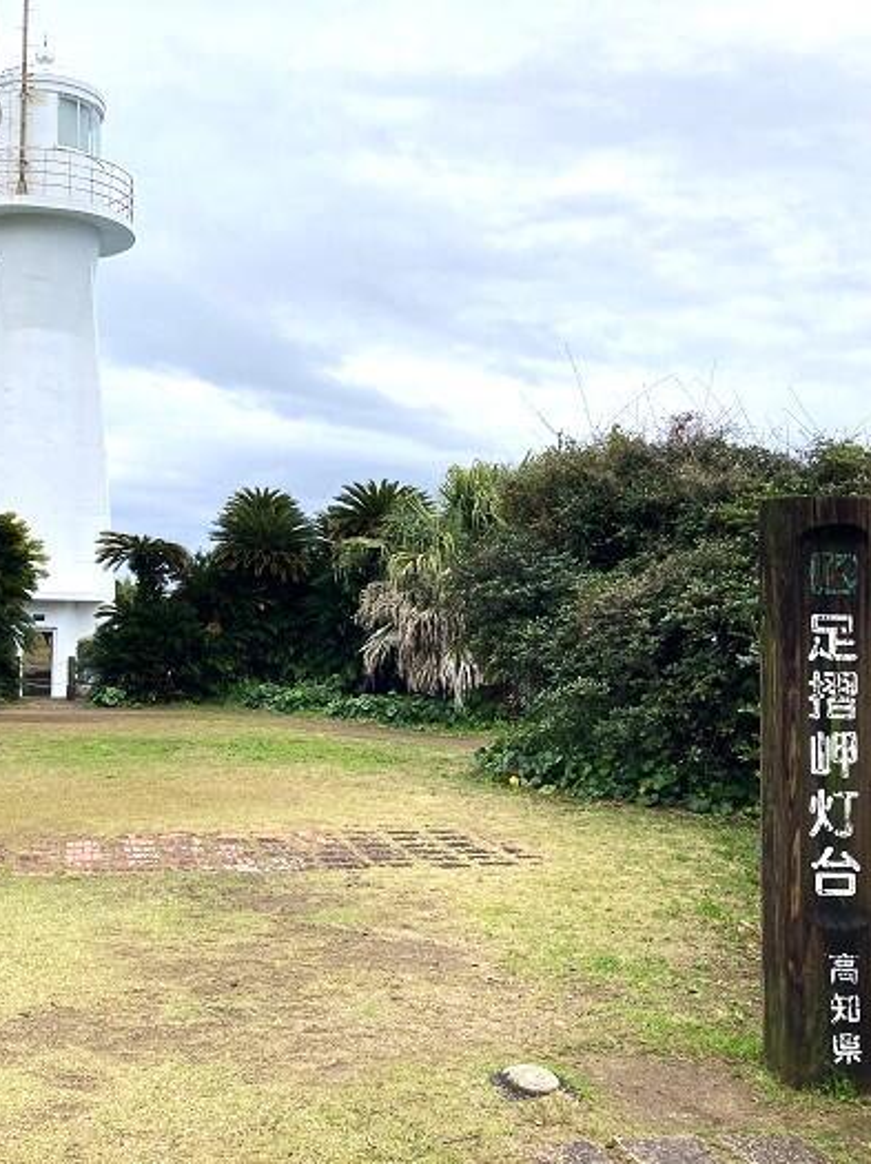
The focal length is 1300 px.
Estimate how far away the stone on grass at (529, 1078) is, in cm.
373.0
